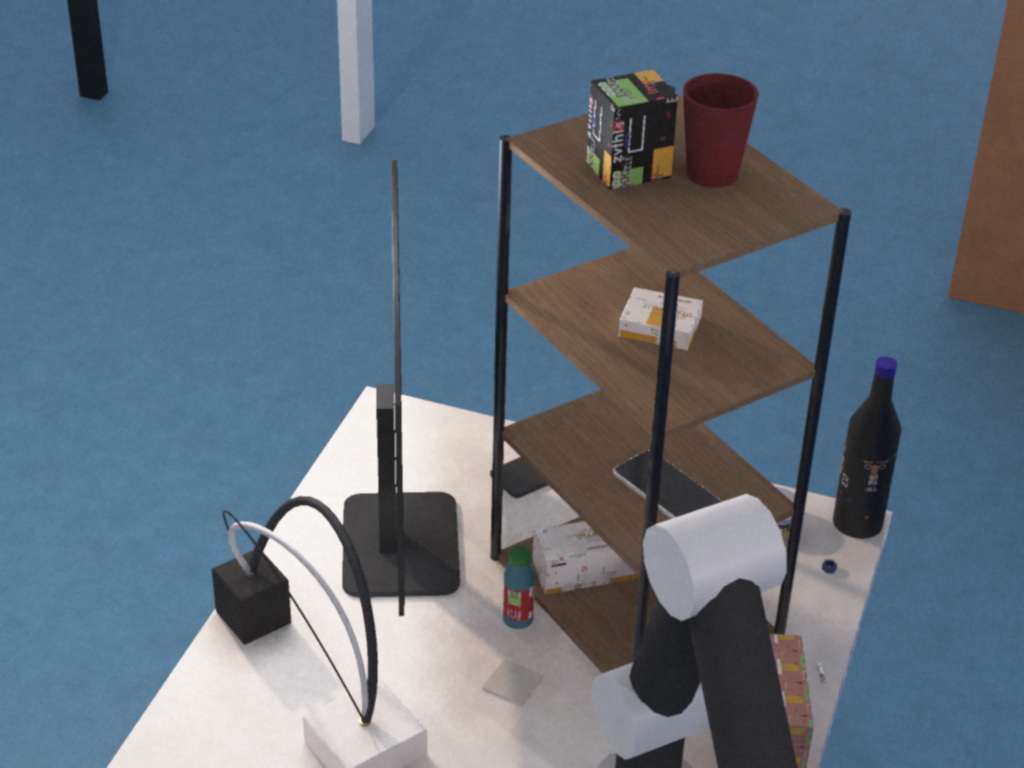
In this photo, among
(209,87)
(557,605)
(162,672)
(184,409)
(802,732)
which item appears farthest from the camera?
(209,87)

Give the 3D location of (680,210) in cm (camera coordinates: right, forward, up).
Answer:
(19.8, 221.3, 20.4)

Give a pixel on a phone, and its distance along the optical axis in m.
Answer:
(673, 486), 2.518 m

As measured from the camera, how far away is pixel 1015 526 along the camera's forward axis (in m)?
4.247

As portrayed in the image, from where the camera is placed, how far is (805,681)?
230.3 cm

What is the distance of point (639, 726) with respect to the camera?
2226 mm

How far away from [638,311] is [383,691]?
603mm

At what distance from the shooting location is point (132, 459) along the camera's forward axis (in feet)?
14.302

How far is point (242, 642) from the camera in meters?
2.613

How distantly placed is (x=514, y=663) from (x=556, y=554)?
0.556ft

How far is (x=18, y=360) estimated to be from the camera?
15.248ft

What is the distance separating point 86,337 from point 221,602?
2.244m

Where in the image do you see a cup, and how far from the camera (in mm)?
(717, 126), 2192 mm

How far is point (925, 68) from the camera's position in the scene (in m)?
5.964

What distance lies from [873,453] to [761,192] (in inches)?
24.17

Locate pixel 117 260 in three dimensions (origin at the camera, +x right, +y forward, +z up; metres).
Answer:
(-1.047, 5.004, 0.328)

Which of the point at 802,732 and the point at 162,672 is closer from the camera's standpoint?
the point at 802,732

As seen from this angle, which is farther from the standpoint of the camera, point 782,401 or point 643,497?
point 782,401

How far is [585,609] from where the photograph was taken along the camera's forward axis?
267.0 cm
